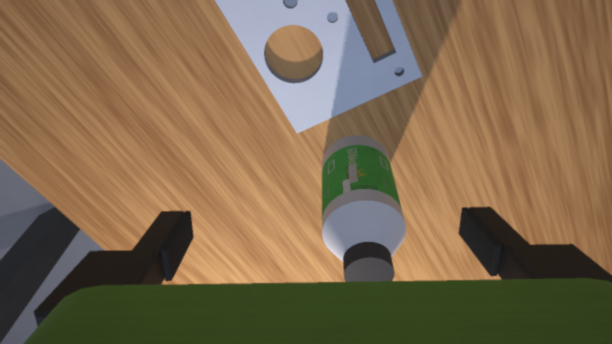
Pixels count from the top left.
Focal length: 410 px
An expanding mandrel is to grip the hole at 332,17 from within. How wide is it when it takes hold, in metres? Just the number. 0.007
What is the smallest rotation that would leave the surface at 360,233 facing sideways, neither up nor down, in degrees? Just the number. 32
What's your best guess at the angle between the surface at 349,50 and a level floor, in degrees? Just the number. 0
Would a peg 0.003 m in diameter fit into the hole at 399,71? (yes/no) yes
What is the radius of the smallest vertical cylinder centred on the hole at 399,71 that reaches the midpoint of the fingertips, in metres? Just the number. 0.053
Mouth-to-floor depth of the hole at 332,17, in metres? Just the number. 0.003
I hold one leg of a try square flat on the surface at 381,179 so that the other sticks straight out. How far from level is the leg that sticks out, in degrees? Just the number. 0
